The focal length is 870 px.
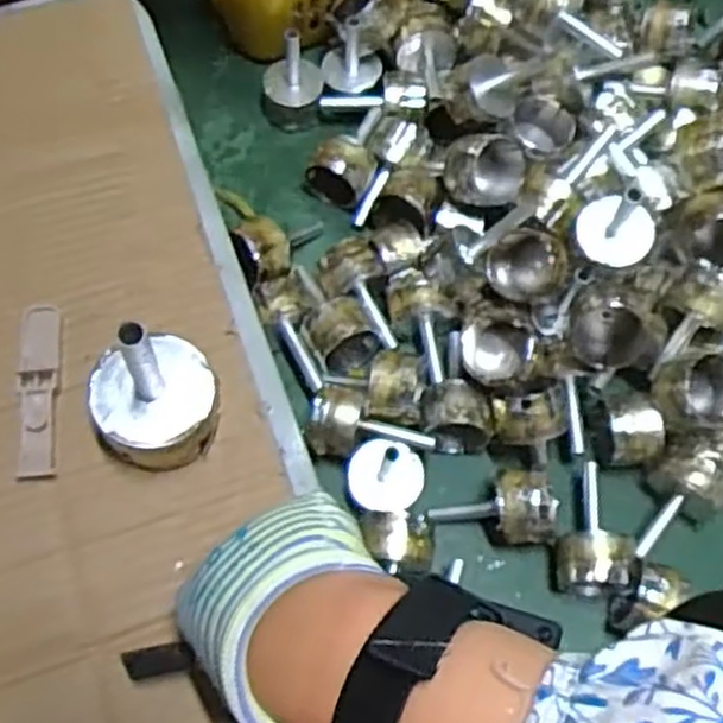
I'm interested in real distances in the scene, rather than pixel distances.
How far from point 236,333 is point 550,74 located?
47.4cm

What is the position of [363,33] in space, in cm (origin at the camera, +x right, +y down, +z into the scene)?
(0.2, -32.9, 87.6)

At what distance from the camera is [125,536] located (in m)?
0.45

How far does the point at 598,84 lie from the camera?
0.84 m

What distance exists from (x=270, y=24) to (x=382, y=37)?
116mm

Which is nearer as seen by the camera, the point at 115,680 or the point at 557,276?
the point at 115,680

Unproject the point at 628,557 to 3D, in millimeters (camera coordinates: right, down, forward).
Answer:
(214, 157, 697)

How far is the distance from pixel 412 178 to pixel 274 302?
191mm

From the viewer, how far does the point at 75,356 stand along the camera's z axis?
48.1 centimetres

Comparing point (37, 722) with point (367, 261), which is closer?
point (37, 722)

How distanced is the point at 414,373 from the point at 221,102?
1.310 feet

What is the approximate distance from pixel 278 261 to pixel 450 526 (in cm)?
28.5

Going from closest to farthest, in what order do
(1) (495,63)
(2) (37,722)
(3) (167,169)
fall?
(2) (37,722) → (3) (167,169) → (1) (495,63)

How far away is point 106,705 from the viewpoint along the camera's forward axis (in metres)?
0.41

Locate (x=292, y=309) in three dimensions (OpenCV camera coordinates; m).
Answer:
(-0.061, -0.046, 0.770)

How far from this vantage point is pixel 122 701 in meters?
0.41

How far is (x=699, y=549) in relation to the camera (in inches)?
30.16

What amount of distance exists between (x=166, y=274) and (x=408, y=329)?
0.33 meters

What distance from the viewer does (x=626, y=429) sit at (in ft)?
2.41

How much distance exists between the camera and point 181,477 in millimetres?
464

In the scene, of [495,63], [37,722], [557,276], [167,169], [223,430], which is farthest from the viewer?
[495,63]

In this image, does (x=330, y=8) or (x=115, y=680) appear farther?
(x=330, y=8)

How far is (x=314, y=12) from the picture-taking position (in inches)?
35.98
